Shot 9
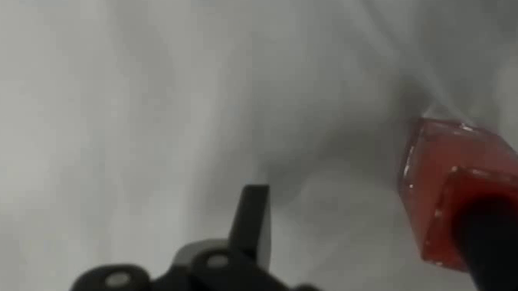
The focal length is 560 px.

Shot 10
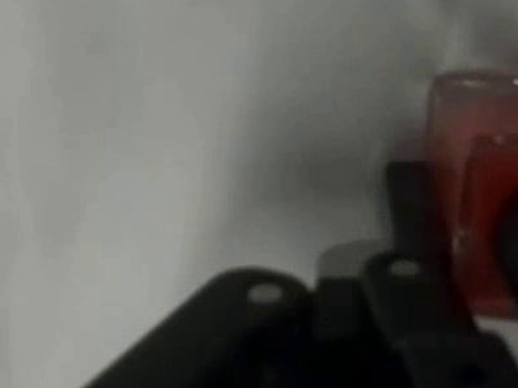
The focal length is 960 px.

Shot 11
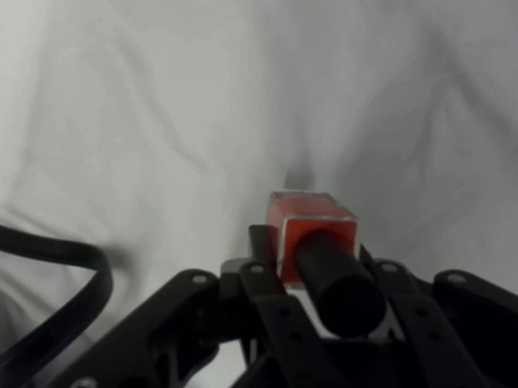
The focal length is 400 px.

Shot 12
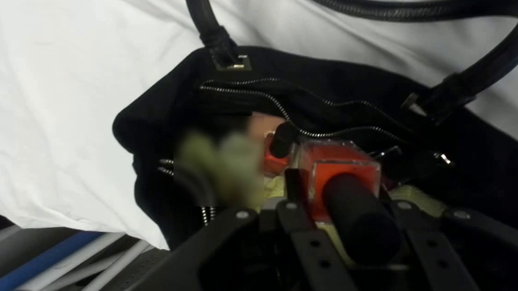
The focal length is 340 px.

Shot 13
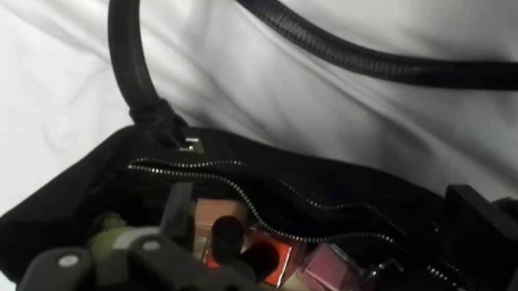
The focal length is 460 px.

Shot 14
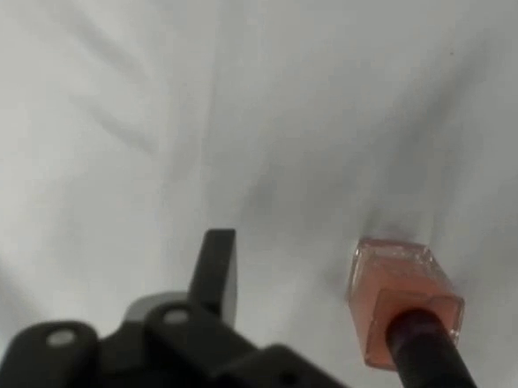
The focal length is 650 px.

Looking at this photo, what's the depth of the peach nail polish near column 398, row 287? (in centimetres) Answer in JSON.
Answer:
{"value_cm": 19.8}
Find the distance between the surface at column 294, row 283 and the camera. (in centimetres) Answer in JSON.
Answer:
{"value_cm": 23.8}
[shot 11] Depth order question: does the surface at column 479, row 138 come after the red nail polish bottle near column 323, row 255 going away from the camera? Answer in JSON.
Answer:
{"value": true}
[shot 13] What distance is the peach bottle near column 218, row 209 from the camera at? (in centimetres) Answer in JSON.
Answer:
{"value_cm": 27.2}
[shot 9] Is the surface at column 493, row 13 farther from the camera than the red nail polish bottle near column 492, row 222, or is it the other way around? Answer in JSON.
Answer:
{"value": "surface at column 493, row 13"}
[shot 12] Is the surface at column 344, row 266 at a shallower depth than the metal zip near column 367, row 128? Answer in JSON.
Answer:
{"value": true}
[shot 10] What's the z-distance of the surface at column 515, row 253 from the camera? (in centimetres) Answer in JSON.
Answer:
{"value_cm": 12.5}
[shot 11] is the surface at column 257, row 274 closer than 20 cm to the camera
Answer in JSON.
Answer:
{"value": true}
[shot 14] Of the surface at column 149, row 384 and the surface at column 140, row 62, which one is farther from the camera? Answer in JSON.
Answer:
{"value": "surface at column 140, row 62"}
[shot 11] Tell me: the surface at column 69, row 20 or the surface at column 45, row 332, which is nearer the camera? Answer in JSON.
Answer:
{"value": "surface at column 45, row 332"}
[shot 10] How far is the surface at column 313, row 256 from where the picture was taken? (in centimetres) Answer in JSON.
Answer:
{"value_cm": 17.9}
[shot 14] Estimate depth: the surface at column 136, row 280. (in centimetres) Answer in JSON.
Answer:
{"value_cm": 23.9}
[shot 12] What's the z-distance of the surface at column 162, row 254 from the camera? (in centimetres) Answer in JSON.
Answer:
{"value_cm": 104.8}
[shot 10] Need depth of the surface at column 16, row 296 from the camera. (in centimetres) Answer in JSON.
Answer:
{"value_cm": 18.6}
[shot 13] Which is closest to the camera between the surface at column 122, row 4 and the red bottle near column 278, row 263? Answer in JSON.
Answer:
{"value": "surface at column 122, row 4"}
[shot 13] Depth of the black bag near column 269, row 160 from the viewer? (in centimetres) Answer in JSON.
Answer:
{"value_cm": 21.5}
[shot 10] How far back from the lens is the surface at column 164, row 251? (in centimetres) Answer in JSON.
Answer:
{"value_cm": 18.1}
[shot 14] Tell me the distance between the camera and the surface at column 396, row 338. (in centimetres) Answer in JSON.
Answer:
{"value_cm": 19.0}
